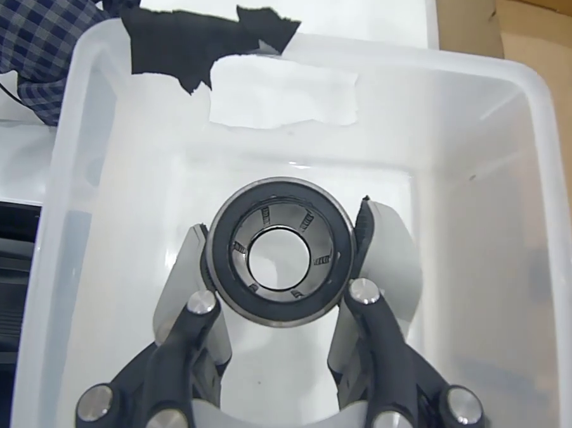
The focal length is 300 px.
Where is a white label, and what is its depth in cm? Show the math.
Position in the image: (285, 96)
Opposite edges: (212, 90), (355, 98)
Span in pixels = sqrt((355 - 212)^2 + (98 - 90)^2) = 143 px
Actual span: about 6.9 cm
Distance from the camera = focal length * actual span / span in pixels = 300 * 6.9 / 143 = 14.5 cm
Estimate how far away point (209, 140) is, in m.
0.193
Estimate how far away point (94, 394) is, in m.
0.069
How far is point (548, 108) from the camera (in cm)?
12.3
